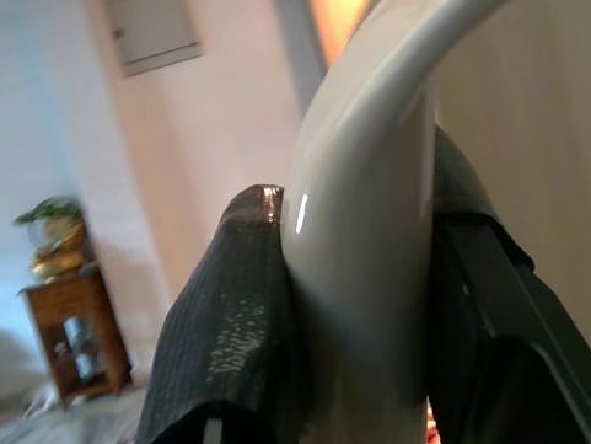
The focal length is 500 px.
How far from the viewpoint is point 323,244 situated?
2.49 inches

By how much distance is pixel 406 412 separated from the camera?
0.249ft

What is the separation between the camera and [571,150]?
0.798m

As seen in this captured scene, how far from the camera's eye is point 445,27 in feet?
0.313

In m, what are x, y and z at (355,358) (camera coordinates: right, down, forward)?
(0.008, 0.019, 0.069)

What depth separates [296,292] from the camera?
6.6 cm

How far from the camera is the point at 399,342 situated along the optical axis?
2.74 inches

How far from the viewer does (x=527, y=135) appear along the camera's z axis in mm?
793

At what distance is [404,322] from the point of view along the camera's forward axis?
6.8cm

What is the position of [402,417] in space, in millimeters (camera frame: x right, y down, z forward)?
(16, 29, 76)

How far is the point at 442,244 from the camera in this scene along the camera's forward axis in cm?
6.8

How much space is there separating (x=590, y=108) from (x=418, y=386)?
0.868 m

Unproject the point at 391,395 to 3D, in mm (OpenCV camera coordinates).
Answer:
(14, 25, 73)
